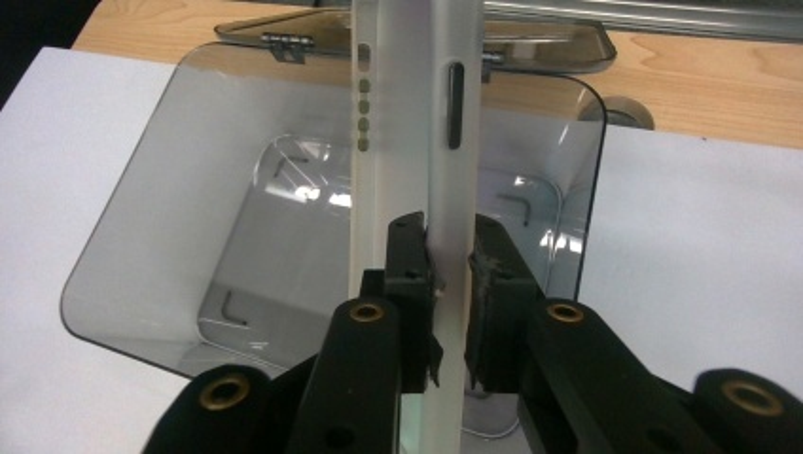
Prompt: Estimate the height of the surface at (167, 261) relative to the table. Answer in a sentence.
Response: It's 0.048 m up.

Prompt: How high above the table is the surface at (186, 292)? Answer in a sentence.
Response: It's 0.020 m up.

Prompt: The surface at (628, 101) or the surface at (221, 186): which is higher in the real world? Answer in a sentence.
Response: It's the surface at (221, 186).

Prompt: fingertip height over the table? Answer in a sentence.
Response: The drop is 0.157 m.

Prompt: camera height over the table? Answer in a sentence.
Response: It's 0.263 m up.

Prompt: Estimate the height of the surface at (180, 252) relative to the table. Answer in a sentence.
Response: It's 0.041 m up.

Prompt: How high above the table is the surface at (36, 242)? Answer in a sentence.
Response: Its height is 0.000 m.

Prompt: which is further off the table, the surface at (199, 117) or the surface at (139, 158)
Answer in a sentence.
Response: It's the surface at (139, 158).

